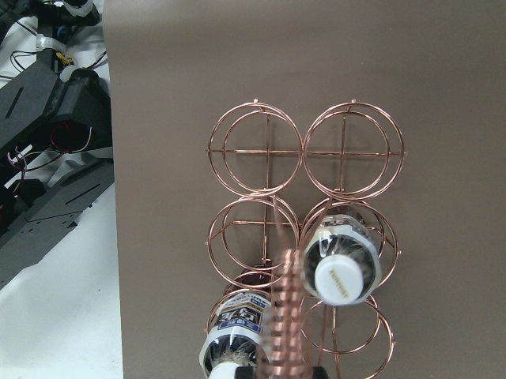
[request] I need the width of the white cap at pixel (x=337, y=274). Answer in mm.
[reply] 33 millimeters
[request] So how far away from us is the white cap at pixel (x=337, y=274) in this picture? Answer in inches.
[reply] 10.2 inches
